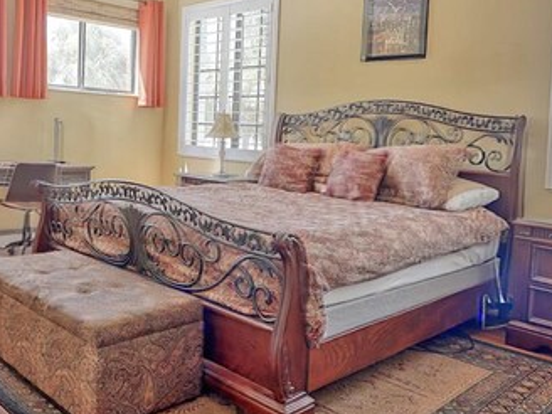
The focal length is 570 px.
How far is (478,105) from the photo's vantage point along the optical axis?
4.21m

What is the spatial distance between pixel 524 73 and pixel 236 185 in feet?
7.15

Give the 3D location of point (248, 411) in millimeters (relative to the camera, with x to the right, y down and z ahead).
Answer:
(-119, 819, 2338)

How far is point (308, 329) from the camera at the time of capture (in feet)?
7.40

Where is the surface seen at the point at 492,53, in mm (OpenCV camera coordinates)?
(1506, -1089, 4121)

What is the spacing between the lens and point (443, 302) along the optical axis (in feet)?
10.8

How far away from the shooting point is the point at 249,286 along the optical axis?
2354mm

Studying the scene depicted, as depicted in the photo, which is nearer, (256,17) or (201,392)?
(201,392)

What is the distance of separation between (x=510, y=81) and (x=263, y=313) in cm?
273

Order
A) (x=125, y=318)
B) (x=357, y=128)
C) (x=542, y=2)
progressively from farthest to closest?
(x=357, y=128), (x=542, y=2), (x=125, y=318)

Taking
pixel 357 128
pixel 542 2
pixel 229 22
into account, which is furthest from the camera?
pixel 229 22

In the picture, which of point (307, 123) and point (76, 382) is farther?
point (307, 123)

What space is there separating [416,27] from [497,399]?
2.84m

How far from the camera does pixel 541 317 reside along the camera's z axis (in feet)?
11.1

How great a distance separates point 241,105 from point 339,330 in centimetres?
362

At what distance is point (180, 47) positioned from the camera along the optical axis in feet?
20.6

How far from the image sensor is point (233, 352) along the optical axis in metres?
2.43

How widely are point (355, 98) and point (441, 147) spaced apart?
1.13m

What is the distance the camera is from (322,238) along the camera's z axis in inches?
101

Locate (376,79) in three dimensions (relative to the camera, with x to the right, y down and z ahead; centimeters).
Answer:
(81, -105, 476)

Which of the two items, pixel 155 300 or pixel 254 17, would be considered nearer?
pixel 155 300

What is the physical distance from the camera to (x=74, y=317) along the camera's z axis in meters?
2.18

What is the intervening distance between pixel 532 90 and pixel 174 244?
8.90ft
